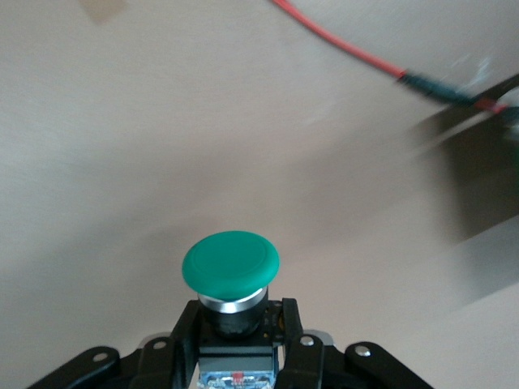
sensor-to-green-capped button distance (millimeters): 127
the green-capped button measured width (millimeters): 39
